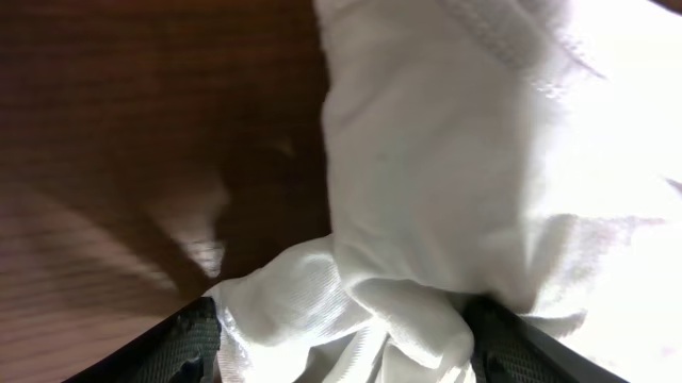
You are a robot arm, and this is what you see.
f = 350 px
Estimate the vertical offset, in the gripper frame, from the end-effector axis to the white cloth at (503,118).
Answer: 0.051 meters up
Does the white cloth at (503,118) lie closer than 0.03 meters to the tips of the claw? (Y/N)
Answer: N
